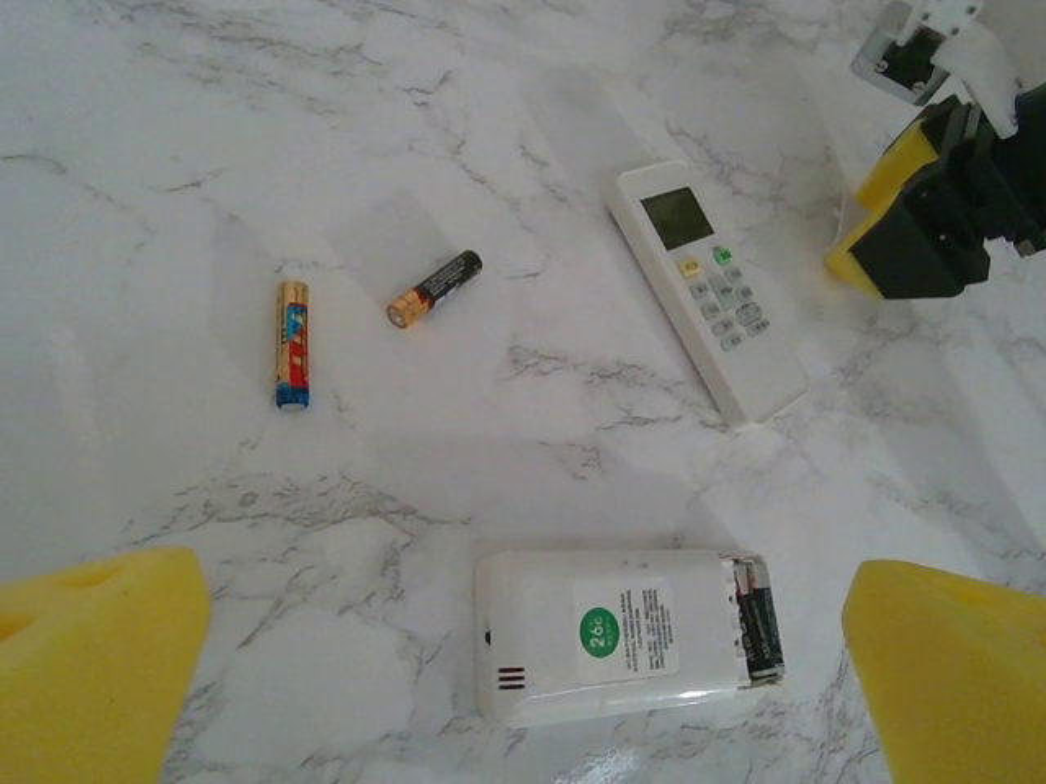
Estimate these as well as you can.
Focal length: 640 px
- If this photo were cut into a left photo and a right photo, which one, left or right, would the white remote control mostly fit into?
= right
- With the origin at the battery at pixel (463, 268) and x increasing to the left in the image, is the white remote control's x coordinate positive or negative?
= negative
